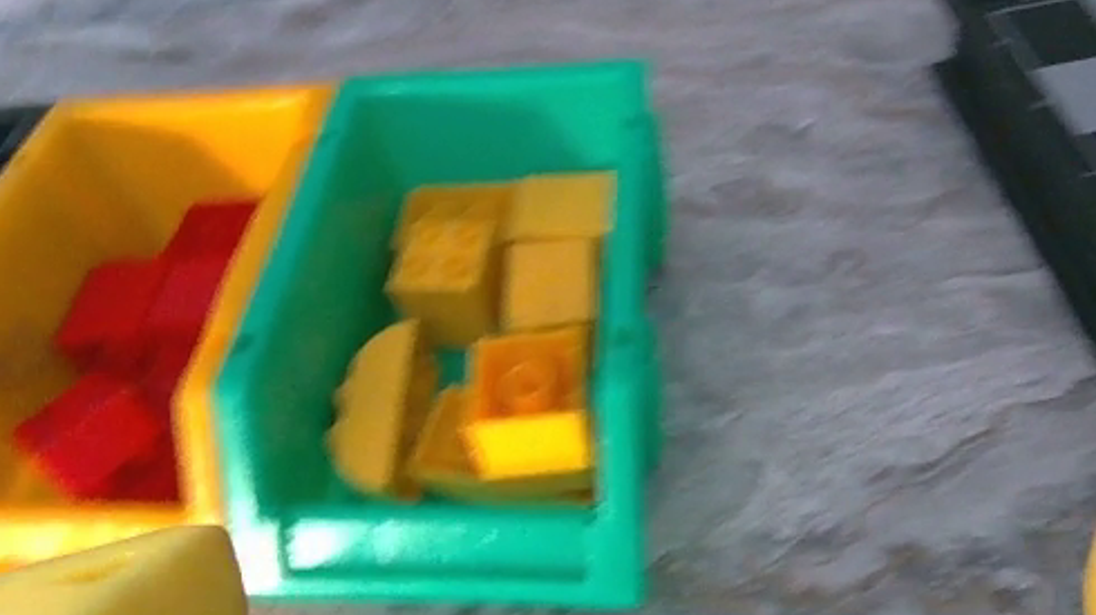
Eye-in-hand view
Operator: Would recording the width of the green bin @ (312, 540) in place of the width of the red lego @ (99, 428) overestimate or underestimate the true width of the red lego @ (99, 428)?
(a) underestimate
(b) overestimate
Robot: b
Operator: Is the red lego @ (99, 428) neither left of the centre nor in the exact middle of the photo?
(a) no
(b) yes
Robot: a
Operator: Would a gripper entering from the left border of the photo reach the green bin @ (312, 540) sooner than one entering from the right border?
(a) no
(b) yes
Robot: b
Operator: After a quarter turn to the right, which edge would the red lego @ (99, 428) be closer to, the bottom or top?
(a) top
(b) bottom
Robot: a
Operator: Someone mistakenly called the bigger of these two the smaller one. Which did they call smaller, the green bin @ (312, 540) or the red lego @ (99, 428)?
(a) the red lego
(b) the green bin
Robot: b
